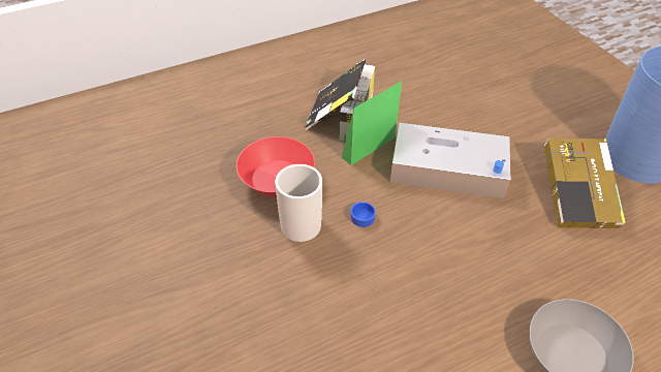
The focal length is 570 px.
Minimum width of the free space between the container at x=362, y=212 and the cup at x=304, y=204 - 4.4 cm
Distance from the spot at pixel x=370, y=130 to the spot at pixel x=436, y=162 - 11.5 cm
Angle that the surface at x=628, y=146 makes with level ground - 88 deg
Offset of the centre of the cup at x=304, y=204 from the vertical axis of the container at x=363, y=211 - 9.2 cm
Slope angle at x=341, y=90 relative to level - 47 deg
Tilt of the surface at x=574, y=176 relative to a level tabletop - 16 deg
